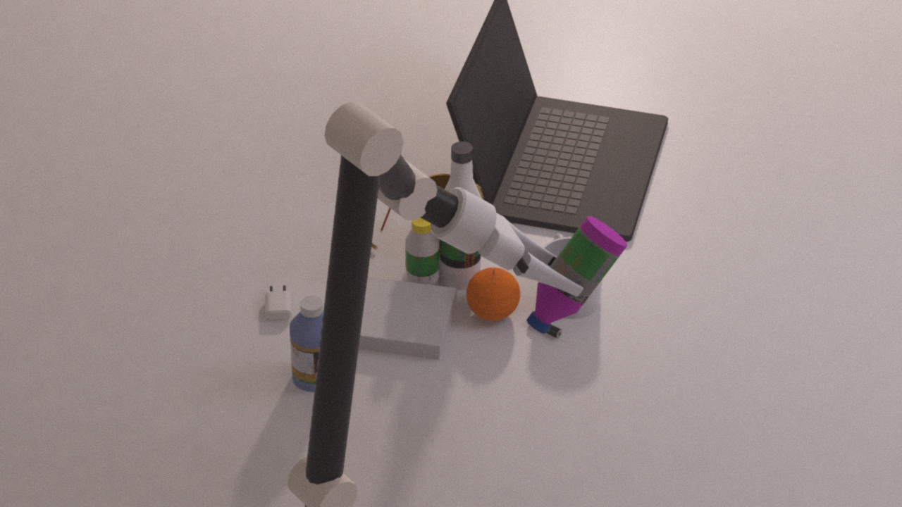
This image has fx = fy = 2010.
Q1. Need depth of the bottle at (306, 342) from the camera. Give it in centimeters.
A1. 266

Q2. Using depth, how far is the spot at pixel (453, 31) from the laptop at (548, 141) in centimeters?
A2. 37

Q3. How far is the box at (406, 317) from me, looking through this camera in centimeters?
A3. 280

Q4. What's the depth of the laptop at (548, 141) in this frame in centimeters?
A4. 316

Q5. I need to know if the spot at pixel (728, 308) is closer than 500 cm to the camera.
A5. Yes

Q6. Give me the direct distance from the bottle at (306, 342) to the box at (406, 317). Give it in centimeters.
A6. 19

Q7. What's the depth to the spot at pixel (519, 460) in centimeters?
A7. 262

